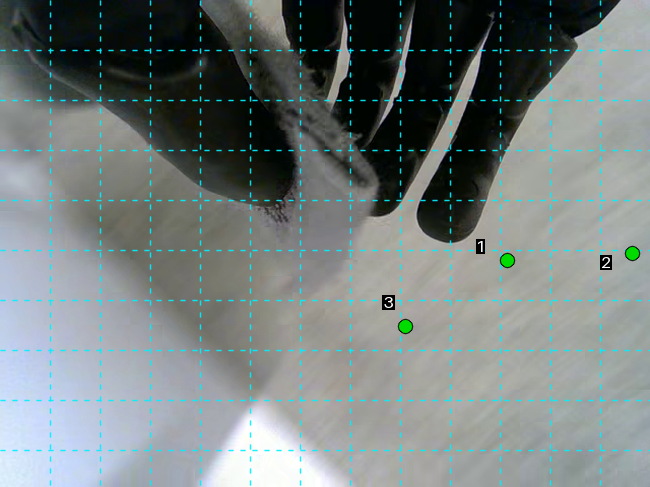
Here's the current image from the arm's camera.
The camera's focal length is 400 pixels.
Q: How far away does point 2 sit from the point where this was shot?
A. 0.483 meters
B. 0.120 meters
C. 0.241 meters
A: A. 0.483 meters
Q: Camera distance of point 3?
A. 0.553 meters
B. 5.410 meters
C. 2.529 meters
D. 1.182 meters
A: A. 0.553 meters
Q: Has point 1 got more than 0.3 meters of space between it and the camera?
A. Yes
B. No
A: A. Yes
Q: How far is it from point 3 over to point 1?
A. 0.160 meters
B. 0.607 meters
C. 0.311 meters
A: A. 0.160 meters
